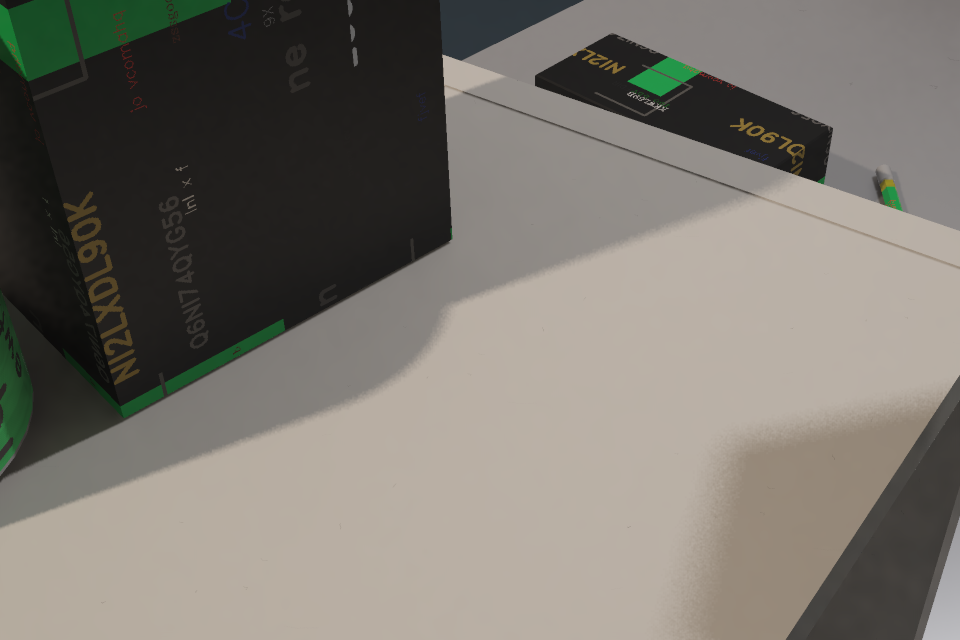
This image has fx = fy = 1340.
Input: Can you tell if pixel (x=670, y=89) is closer to the camera than pixel (x=818, y=524)?
(A) Yes
(B) No
Output: B
Input: Range to pixel (x=796, y=151)?
(A) 62.3 cm
(B) 42.2 cm
(C) 28.6 cm
(D) 19.4 cm
Output: A
Input: From where this photo was taken, how far away is pixel (x=548, y=281)?
(A) 9.5 cm
(B) 17.5 cm
(C) 32.1 cm
Output: C
Input: How far is pixel (x=727, y=473) from where the picture was taken?
(A) 27.2 cm
(B) 13.8 cm
Output: A
